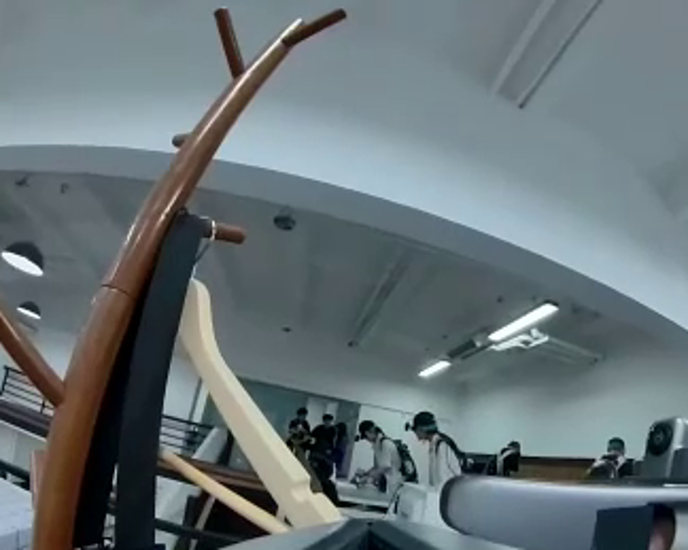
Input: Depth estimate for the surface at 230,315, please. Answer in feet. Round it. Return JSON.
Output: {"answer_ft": 18}
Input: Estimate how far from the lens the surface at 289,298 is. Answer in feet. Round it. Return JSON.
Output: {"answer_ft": 16}
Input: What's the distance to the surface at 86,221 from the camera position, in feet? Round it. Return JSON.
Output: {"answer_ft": 12}
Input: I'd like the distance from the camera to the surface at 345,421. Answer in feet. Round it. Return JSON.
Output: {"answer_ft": 17}
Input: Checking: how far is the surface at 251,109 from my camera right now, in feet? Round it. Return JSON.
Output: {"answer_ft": 5}
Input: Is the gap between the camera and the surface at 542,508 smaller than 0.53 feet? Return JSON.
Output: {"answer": true}
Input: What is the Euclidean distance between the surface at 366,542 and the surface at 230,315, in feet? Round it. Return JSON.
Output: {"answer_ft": 19}
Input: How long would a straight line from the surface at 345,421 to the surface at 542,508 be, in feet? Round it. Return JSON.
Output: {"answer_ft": 18}
